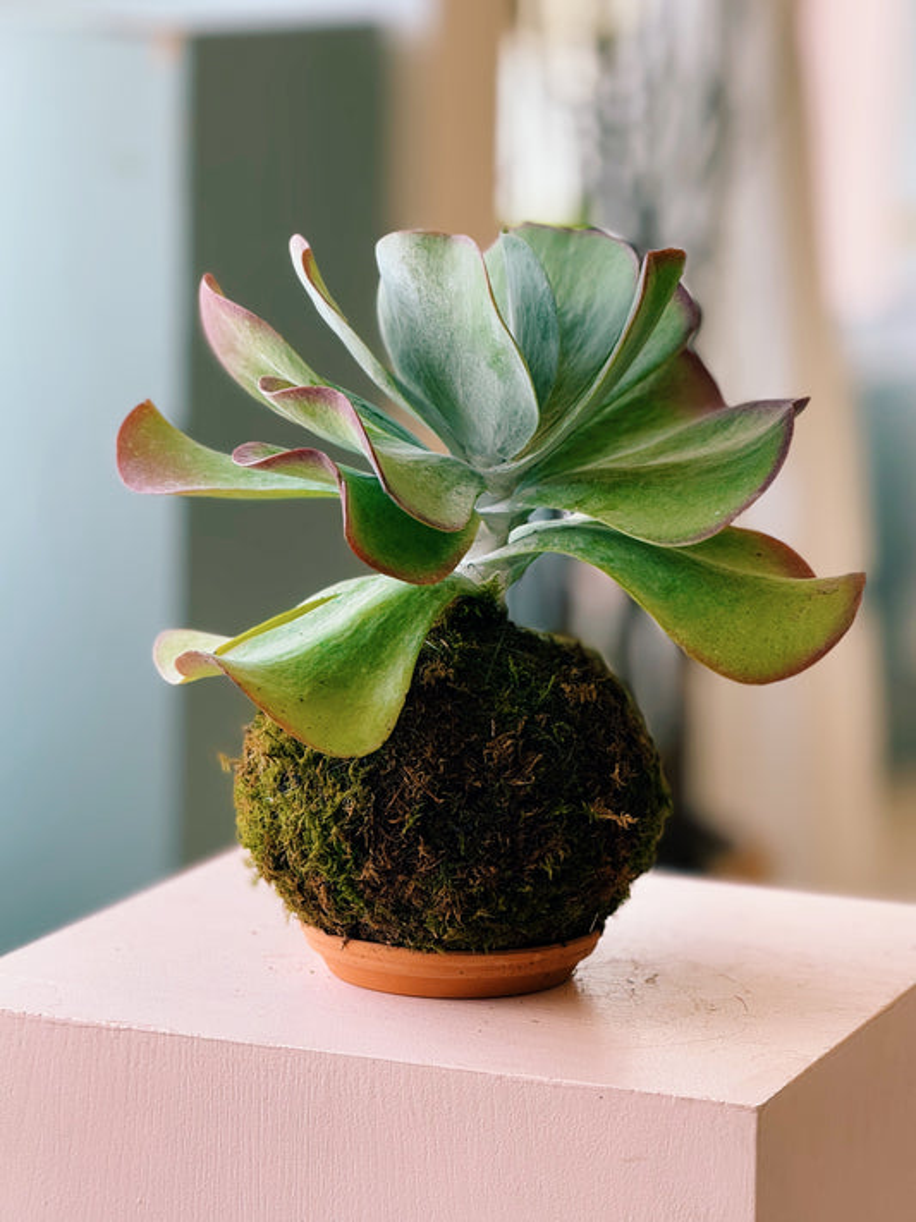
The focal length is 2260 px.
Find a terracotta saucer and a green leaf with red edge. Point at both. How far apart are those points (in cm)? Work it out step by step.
Terracotta saucer: pixel (447, 966), depth ≈ 67.7 cm
Green leaf with red edge: pixel (710, 592), depth ≈ 67.6 cm
Offset across the image ≈ 13.7 cm
Depth offset = 67.7 − 67.6 = 0.1 cm
Distance = √(offset across the image² + depth offset²) = √(13.7² + 0.1²) = 13.7 cm
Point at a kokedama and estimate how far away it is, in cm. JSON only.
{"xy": [423, 643], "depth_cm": 67.3}
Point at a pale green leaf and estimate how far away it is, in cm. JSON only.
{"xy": [335, 662], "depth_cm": 64.5}
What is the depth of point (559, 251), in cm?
70.3
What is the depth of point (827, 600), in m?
0.663
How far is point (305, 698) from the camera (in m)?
0.635
